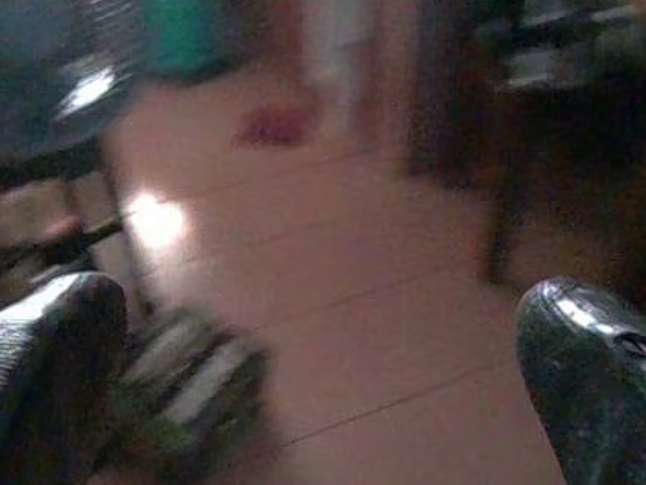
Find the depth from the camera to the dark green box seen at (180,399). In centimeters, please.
86.0 centimeters
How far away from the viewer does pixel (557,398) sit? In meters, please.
0.088 meters
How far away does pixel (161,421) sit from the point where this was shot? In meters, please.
0.834 meters
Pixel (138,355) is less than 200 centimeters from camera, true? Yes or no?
yes
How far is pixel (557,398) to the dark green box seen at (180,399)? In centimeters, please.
83.2 centimeters
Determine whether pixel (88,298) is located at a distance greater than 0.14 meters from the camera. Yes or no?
no
